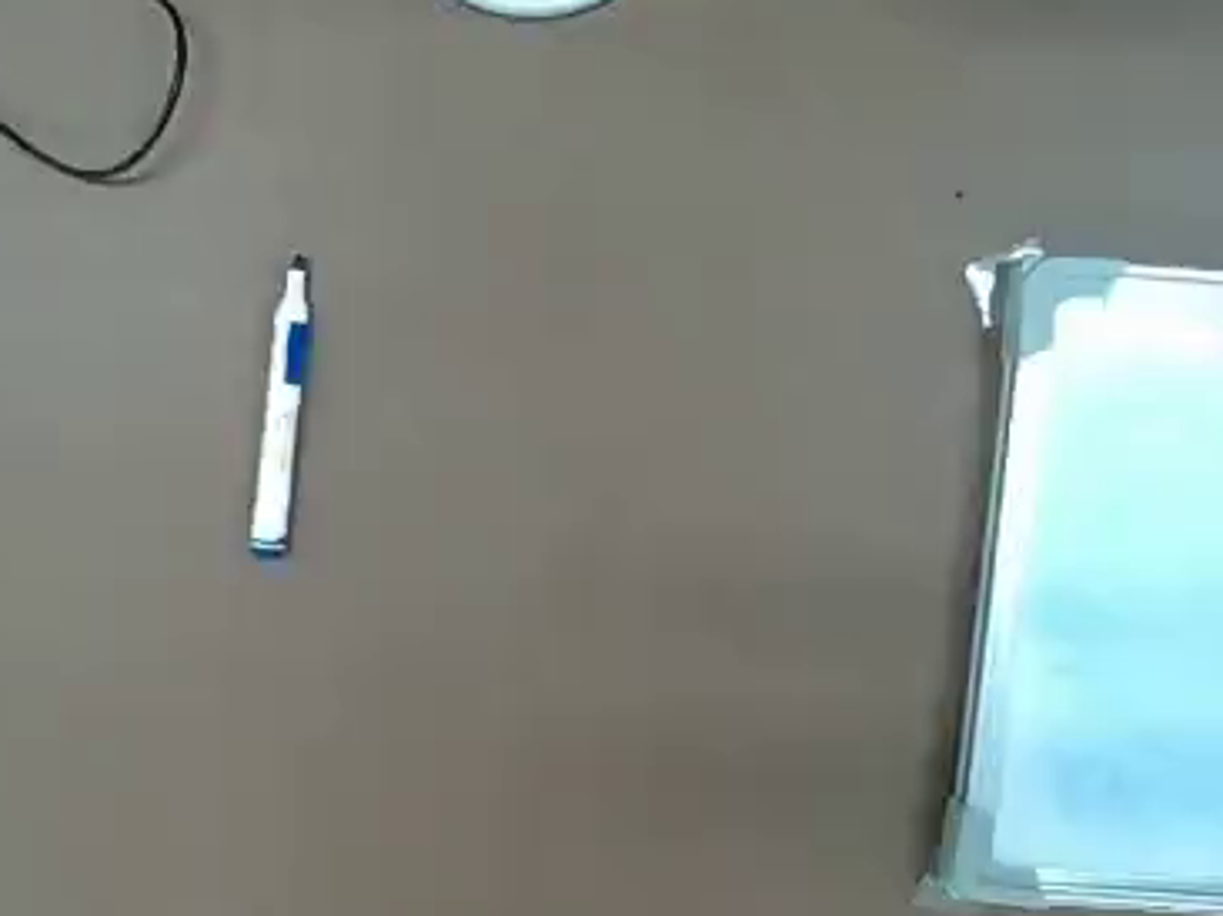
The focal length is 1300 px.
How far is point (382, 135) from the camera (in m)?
0.58
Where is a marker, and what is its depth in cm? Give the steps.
Position in the image: (279, 412)
Edge pixels: (268, 557), (301, 258)
Apparent span = √((301 − 268)² + (557 − 258)²) = 301 px
Actual span ≈ 13.6 cm
Depth = focal length × actual span ÷ apparent span = 1300 × 13.6 ÷ 301 = 58.7 cm
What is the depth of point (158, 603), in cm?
60.2
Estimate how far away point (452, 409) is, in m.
0.59
